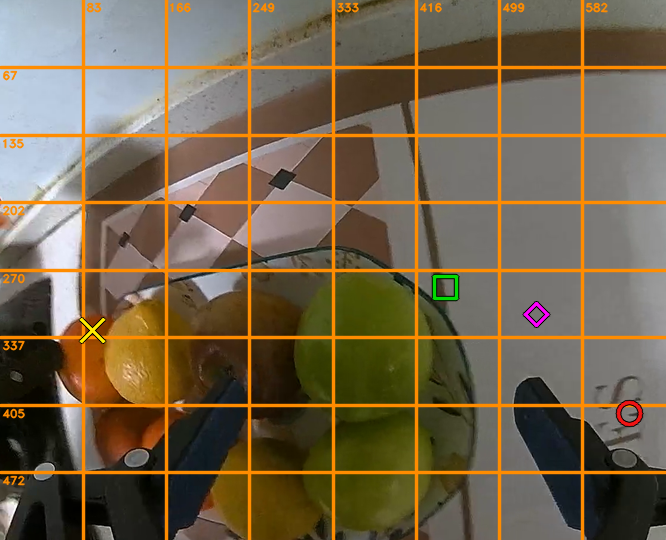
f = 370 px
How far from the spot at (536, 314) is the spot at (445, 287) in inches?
1.9 in
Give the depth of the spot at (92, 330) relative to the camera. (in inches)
7.9 in
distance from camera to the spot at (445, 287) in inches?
7.1 in
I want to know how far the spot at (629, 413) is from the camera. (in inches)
5.3 in
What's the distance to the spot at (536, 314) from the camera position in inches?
6.3 in
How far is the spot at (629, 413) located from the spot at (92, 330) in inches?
12.4 in
